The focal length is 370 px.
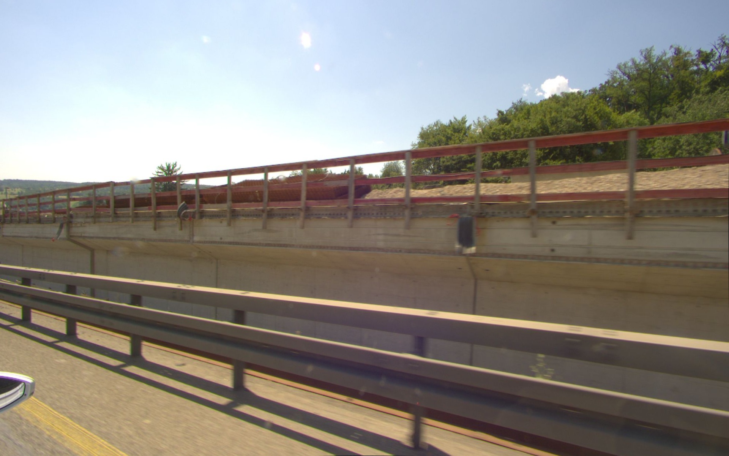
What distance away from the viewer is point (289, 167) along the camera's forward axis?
11.0 meters

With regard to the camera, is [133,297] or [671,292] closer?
[133,297]

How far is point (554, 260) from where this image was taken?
297 inches

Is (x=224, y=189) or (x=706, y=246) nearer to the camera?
(x=706, y=246)

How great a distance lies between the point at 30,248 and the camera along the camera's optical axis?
80.4ft

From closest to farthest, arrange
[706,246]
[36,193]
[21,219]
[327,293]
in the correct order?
[706,246], [327,293], [36,193], [21,219]

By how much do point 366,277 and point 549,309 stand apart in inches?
193

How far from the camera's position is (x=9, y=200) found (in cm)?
2348

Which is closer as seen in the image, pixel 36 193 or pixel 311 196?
pixel 311 196

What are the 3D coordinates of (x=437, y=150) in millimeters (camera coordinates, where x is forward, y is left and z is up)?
(8619, -1677, 1876)

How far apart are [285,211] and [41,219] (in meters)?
18.1

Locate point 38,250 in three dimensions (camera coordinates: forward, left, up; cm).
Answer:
(2374, 2081, -93)

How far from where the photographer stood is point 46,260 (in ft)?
75.8

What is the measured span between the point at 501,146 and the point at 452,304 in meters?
4.03

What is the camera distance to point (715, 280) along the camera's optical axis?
21.5ft

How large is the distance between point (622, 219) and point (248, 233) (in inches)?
391

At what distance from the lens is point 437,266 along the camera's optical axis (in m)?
9.21

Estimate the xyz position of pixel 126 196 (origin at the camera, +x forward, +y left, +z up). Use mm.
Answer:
(15649, 10012, 1548)

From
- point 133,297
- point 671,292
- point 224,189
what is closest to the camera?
point 133,297

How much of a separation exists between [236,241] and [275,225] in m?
1.86

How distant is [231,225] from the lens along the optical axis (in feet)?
40.4

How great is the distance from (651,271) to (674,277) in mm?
425

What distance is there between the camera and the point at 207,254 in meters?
14.3
